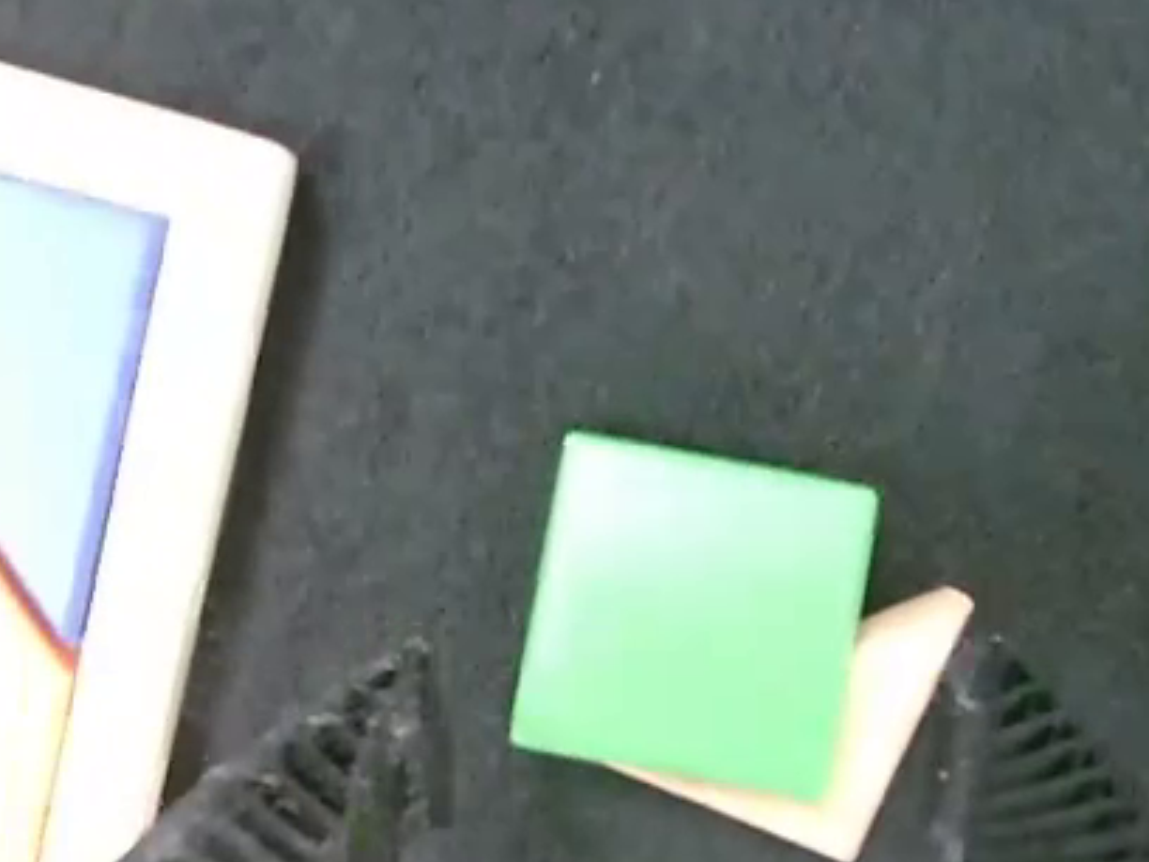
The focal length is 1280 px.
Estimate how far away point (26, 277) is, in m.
0.138
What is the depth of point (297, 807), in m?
0.103
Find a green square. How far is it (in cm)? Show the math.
Location: (697, 607)
Edges: (666, 772), (724, 459)
Apparent span = sqrt((724 - 666)**2 + (772 - 459)**2) = 318 px
Real span ~ 3.4 cm
Distance = focal length * real span / apparent span = 1280 * 3.4 / 318 = 13.7 cm
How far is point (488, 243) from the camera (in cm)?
14.4
